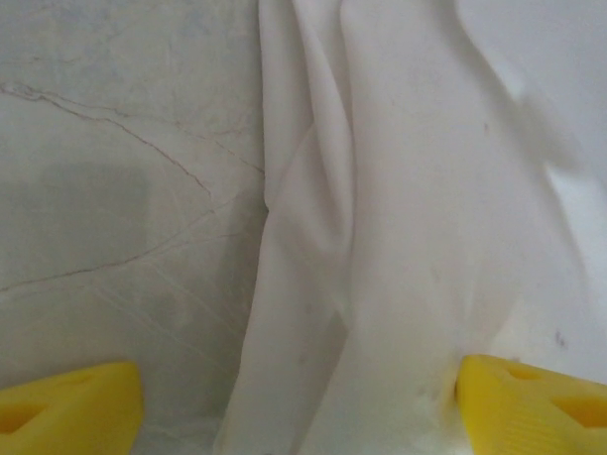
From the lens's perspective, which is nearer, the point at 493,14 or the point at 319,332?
the point at 319,332

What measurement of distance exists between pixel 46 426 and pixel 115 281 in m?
0.034

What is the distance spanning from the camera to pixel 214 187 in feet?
0.327

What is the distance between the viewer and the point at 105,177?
8.7cm

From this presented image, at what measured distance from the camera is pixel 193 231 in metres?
0.097

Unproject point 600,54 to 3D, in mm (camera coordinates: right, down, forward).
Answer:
(144, -84, 191)

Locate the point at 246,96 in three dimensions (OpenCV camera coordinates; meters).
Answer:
(-0.015, -0.035, 0.103)

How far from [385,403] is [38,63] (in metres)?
0.107

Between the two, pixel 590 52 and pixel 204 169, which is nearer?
pixel 204 169

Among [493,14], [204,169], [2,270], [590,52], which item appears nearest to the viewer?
[2,270]

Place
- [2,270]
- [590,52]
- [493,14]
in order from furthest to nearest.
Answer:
[590,52]
[493,14]
[2,270]

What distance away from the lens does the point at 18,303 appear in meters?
0.079

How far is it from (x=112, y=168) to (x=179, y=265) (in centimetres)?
2.8

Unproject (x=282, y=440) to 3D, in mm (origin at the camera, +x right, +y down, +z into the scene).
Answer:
(-5, 50, 91)

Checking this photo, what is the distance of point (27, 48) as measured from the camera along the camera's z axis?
79mm

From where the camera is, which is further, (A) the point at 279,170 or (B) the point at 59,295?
(A) the point at 279,170

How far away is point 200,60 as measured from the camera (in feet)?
0.316

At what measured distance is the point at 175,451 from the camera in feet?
0.318

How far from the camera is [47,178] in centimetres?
8.1

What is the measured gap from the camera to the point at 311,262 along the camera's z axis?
96mm

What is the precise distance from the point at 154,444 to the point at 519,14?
19.5 centimetres

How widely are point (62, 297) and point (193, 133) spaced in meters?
0.048
